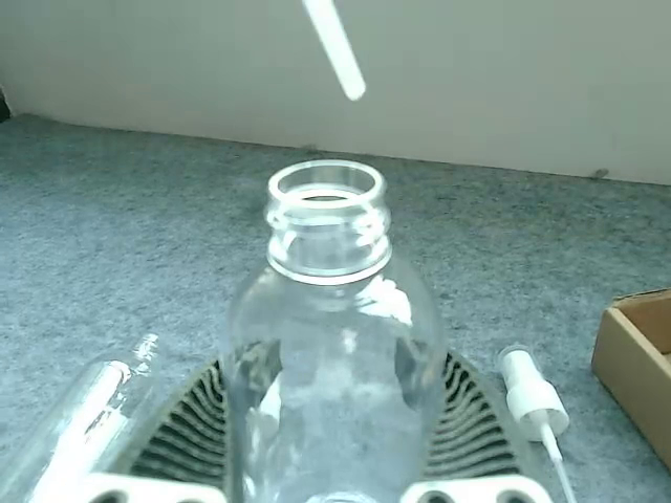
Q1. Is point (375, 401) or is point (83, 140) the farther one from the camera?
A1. point (83, 140)

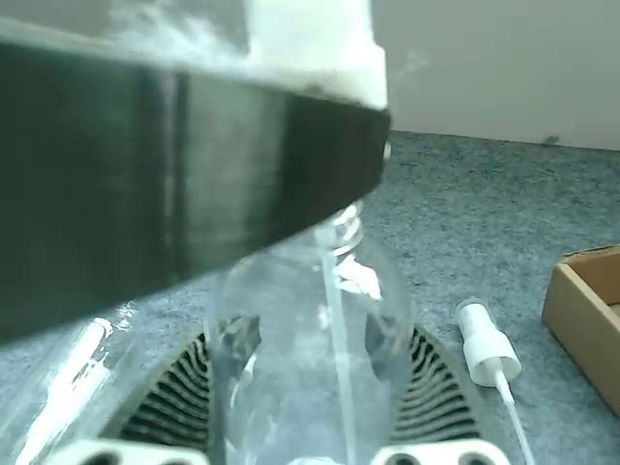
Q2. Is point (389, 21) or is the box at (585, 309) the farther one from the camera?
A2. point (389, 21)

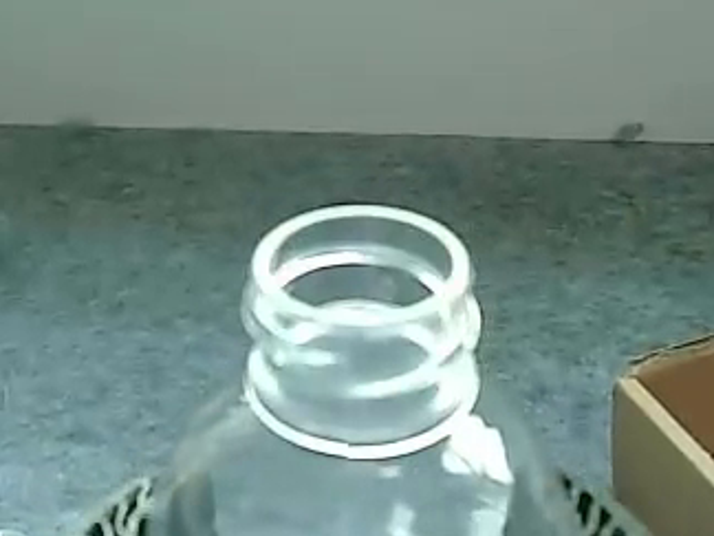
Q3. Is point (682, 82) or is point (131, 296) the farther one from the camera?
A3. point (682, 82)

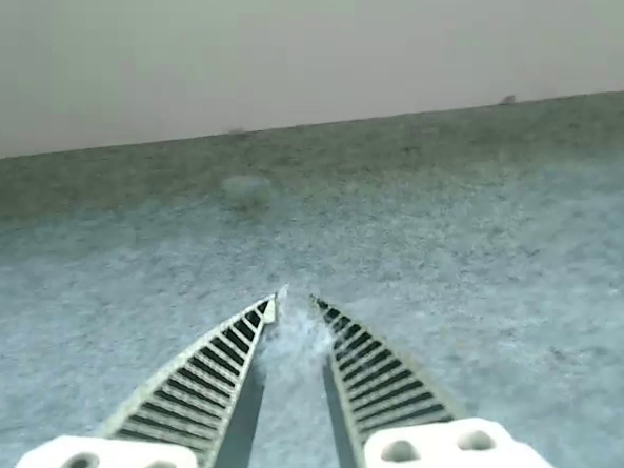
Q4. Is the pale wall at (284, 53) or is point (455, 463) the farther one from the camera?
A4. pale wall at (284, 53)

